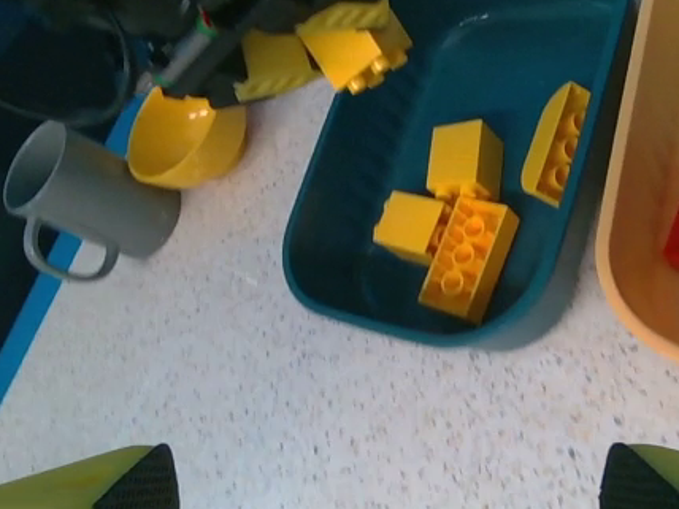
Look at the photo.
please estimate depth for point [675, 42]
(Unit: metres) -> 0.292 m from the camera.
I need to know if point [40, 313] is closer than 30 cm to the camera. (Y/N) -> N.
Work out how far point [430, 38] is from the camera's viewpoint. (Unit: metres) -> That's 0.418 m.
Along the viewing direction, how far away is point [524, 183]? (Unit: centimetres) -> Around 31.8 cm.
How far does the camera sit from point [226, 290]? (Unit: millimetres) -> About 482 mm.
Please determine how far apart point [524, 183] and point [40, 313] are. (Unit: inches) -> It comes to 20.8 in.
